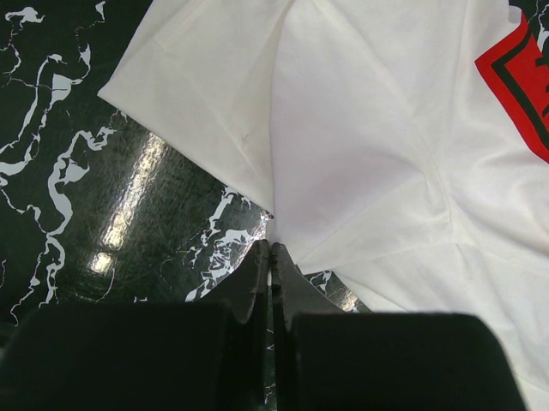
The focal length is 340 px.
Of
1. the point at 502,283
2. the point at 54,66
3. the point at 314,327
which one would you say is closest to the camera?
the point at 314,327

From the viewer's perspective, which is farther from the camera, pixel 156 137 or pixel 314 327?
pixel 156 137

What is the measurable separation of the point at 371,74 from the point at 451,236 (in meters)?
0.164

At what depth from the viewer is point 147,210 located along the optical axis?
0.271 meters

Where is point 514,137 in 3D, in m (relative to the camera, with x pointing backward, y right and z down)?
(-0.286, 0.206, -0.062)

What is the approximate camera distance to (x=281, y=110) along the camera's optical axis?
0.260 m

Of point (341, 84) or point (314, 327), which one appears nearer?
point (314, 327)

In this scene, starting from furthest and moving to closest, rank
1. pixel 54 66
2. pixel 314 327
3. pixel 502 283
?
pixel 502 283 > pixel 54 66 > pixel 314 327

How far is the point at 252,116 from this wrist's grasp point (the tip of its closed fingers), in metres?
0.145

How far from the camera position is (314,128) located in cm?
26.6

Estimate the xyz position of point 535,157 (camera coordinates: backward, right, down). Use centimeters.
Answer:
(-29.2, 23.0, -4.6)

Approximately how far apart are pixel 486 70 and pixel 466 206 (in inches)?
4.52

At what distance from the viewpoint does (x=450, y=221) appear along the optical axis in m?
0.301

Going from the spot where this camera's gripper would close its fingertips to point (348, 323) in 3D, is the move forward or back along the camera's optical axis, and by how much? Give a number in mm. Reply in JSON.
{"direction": "back", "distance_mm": 116}

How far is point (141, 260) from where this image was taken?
0.280 metres

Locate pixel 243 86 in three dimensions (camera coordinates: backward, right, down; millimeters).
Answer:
(-255, -25, -93)

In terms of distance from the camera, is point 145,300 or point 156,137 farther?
point 145,300

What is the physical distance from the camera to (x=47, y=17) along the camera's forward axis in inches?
9.02

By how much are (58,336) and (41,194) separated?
27.5 centimetres

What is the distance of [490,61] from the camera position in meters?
0.264

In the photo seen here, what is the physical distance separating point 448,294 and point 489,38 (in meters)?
0.224

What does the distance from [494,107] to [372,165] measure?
0.115 m

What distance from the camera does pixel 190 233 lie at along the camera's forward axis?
0.280 m

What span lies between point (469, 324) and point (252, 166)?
244 mm

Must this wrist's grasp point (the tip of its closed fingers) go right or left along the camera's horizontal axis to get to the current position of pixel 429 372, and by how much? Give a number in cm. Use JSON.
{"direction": "right", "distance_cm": 1.6}

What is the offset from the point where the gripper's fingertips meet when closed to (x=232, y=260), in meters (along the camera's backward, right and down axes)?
(-0.143, -0.035, 0.026)

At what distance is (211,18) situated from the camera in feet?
0.788
